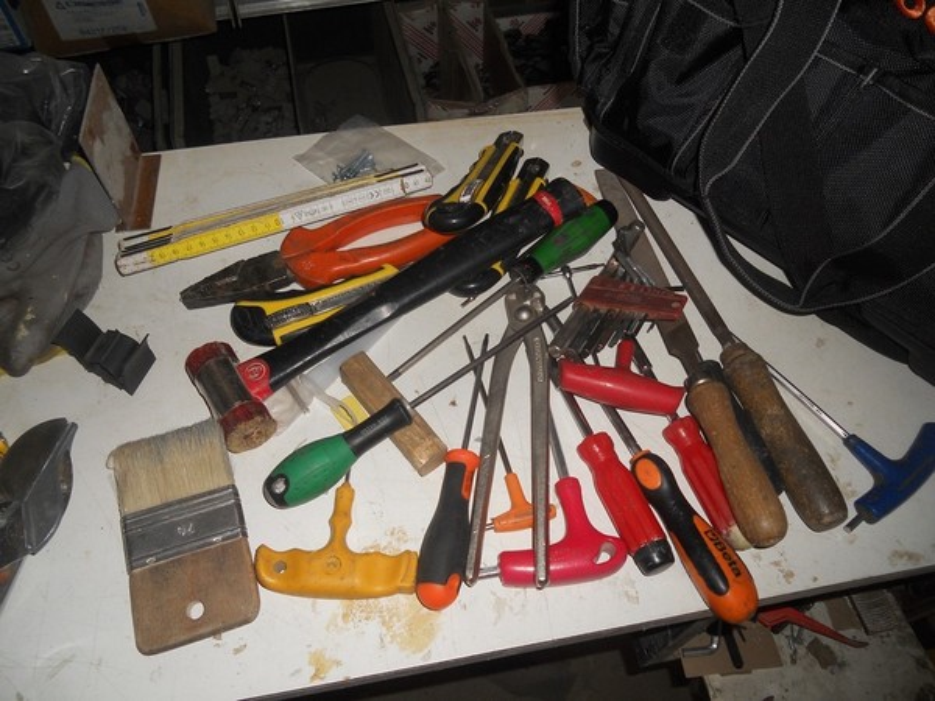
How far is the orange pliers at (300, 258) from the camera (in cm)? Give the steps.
Opposite edges: (187, 309), (450, 235)
Actual size parallel to the image plane ≈ 19.9 cm
Size in pixels = sqrt((450 - 187)^2 + (309 - 235)^2) = 273 px
Focal length ≈ 730 px
Depth = focal length * actual size / size in pixels = 730 * 19.9 / 273 = 53.2 cm
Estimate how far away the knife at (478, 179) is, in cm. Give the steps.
Opposite edges: (523, 135), (430, 231)
Actual size parallel to the image plane ≈ 10.3 cm
Size in pixels = sqrt((523 - 430)^2 + (231 - 135)^2) = 134 px
Depth = focal length * actual size / size in pixels = 730 * 10.3 / 134 = 56.1 cm
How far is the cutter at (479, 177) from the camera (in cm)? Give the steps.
Opposite edges: (522, 134), (430, 231)
Actual size parallel to the image plane ≈ 10.3 cm
Size in pixels = sqrt((522 - 430)^2 + (231 - 134)^2) = 134 px
Depth = focal length * actual size / size in pixels = 730 * 10.3 / 134 = 56.1 cm
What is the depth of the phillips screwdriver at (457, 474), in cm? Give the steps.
Opposite edges: (480, 364), (435, 610)
Actual size parallel to the image plane ≈ 15.3 cm
Size in pixels = sqrt((480 - 435)^2 + (610 - 364)^2) = 250 px
Depth = focal length * actual size / size in pixels = 730 * 15.3 / 250 = 44.7 cm
